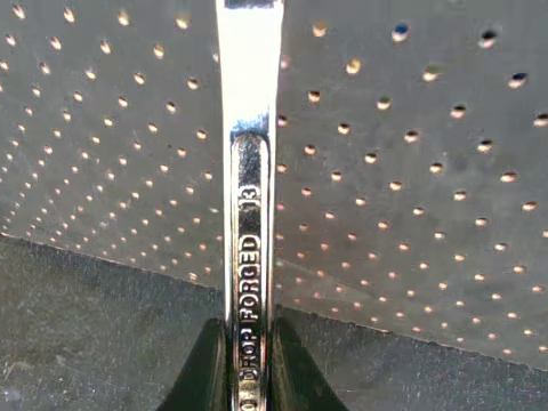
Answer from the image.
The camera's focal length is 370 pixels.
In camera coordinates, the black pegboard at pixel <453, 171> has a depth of 16.0 cm.
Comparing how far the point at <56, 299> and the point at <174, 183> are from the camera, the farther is the point at <56, 299>.
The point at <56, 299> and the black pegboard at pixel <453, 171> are 29.1 cm apart.
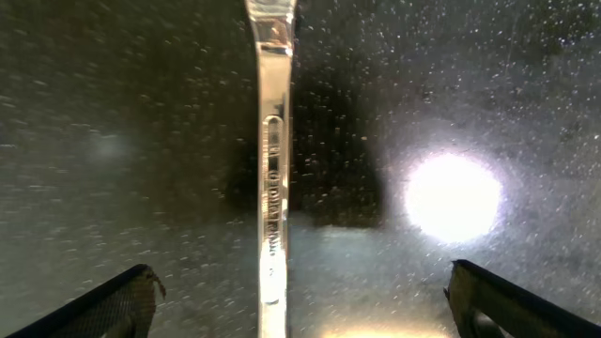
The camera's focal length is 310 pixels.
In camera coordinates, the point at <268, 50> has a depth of 12.1 cm.
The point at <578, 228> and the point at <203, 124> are 16.5 cm apart.
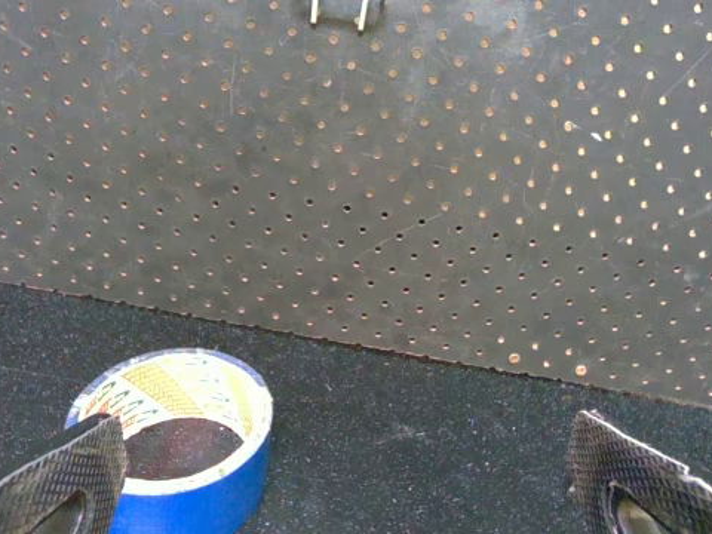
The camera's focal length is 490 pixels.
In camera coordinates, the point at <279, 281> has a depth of 37.1 cm.
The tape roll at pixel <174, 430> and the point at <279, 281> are 14.0 cm apart.
